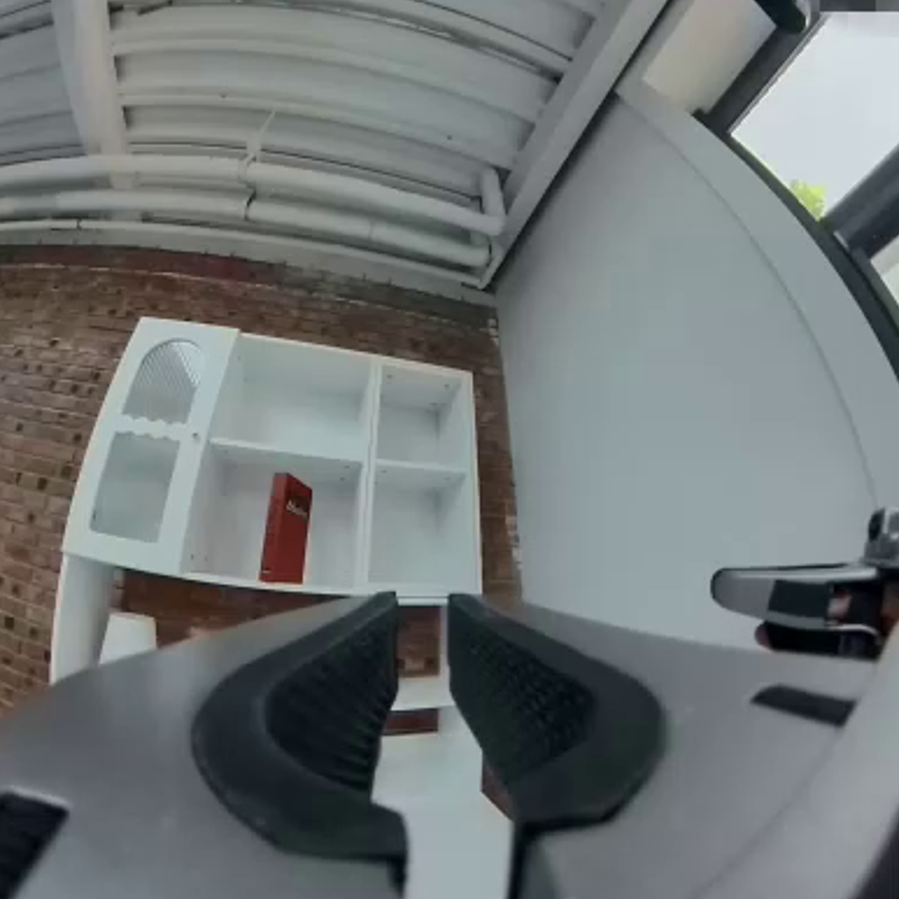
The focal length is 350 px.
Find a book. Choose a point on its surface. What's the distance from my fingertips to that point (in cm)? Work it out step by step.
Where the fingertips would meet: at (447, 580), depth: about 11.0 cm
Book: at (287, 527), depth: about 78.1 cm
Ahead = object depth - fingertip depth = 78.1 - 11.0 = 67.1 cm
Right of the fingertips: about -32.8 cm
Down from the fingertips: about 20.2 cm
Straight-line distance = sqrt(ahead^2 + right^2 + down^2) = sqrt(67.1^2 + (-32.8)^2 + 20.2^2) = 77.4 cm
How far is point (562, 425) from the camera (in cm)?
112.6
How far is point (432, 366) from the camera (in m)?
1.065
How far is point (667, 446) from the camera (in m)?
0.731
